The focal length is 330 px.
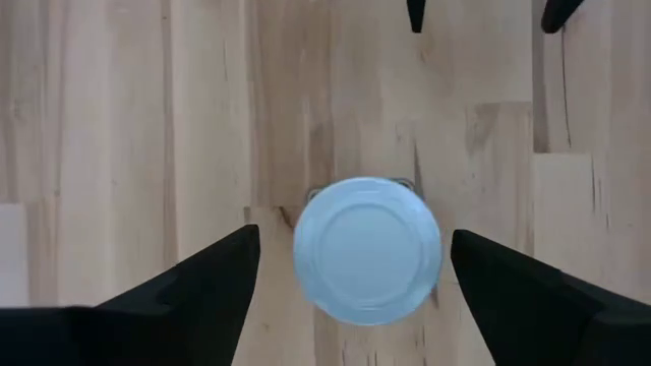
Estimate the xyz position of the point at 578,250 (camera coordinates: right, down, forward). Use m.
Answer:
(0.149, 0.039, 0.193)

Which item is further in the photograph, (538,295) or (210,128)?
(210,128)

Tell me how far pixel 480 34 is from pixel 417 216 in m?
0.15

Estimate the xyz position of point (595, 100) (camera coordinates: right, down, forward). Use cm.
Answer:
(15.7, -5.0, 19.1)

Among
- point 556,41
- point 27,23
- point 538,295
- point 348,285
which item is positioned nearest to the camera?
point 538,295

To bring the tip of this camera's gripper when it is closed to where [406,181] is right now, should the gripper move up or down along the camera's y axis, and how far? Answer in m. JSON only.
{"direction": "up", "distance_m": 0.021}

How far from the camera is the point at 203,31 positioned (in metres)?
0.21

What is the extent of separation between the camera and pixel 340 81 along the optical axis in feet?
0.66

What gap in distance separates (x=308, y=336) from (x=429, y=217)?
14.4 cm

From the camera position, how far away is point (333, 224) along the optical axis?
0.10m

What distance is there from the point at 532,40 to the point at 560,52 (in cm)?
1.8

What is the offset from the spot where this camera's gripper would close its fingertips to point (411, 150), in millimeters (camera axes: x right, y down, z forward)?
(40, -39, 90)

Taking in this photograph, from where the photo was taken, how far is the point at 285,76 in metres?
0.20

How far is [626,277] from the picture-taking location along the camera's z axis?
0.629 feet

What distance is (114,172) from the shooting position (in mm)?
213

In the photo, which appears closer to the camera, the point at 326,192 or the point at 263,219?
the point at 326,192

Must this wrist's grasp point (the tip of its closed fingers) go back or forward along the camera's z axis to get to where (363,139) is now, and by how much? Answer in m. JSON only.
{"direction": "forward", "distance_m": 0.092}

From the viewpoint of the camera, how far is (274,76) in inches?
8.05

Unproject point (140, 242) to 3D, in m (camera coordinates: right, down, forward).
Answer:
(-0.121, 0.037, 0.213)

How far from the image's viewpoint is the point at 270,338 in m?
0.21

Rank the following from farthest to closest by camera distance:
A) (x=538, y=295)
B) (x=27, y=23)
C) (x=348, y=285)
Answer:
(x=27, y=23), (x=348, y=285), (x=538, y=295)

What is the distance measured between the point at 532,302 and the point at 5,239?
0.983ft

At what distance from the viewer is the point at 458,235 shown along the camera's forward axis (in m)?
0.10

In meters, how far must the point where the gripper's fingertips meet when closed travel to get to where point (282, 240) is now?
0.10

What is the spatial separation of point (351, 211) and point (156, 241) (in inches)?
6.58

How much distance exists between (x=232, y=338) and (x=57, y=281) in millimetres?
206
